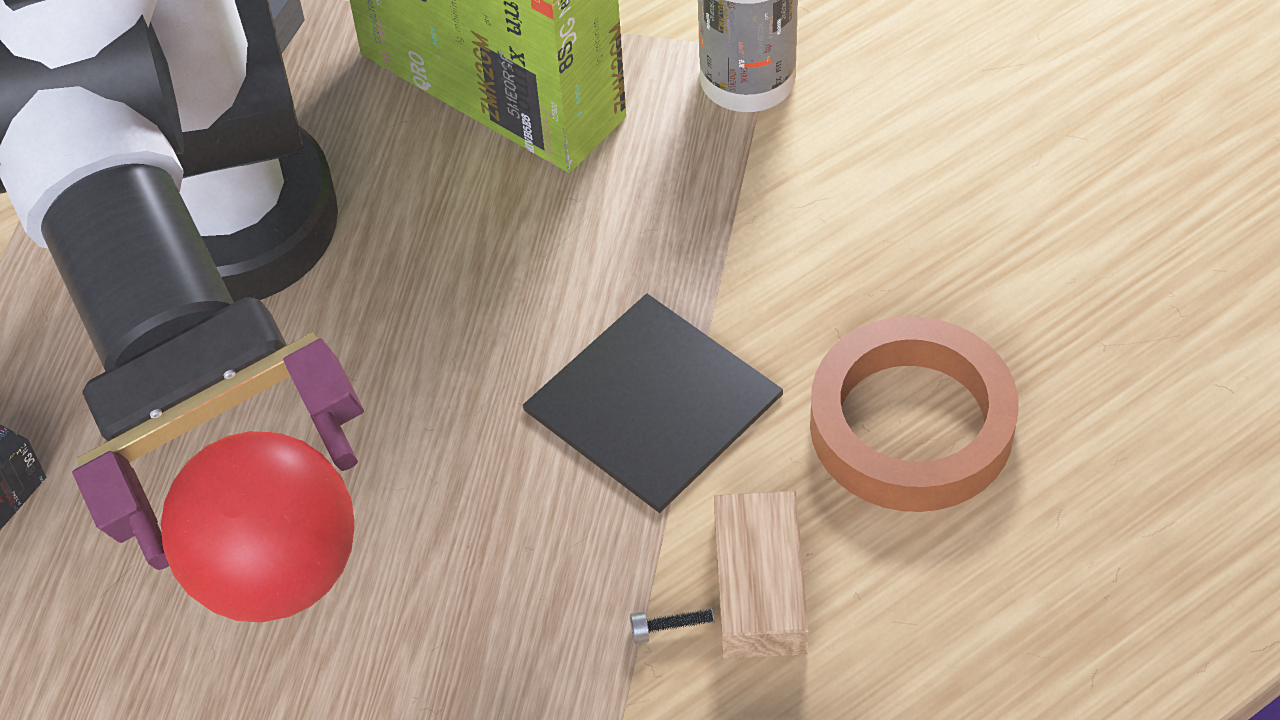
Q: Could you figure out which of the block seen at 760,575 and point 754,78 is farther away?
A: point 754,78
Q: For this image, determine the depth of the bolt seen at 666,623. No need to be exact. Write numbers in words.
A: one hundred seven centimetres
Q: What is the range offset of the tile seen at 653,401 behind point 124,150? No need to be exact. Write numbers in words.
A: twenty-three centimetres
Q: How far from the bolt seen at 666,623 is point 962,596? No need to be exact. Write numbers in words.
A: fifteen centimetres
Q: Estimate the camera's range to point 360,507. No need to be exact. Write numbers in words.
A: one hundred thirteen centimetres
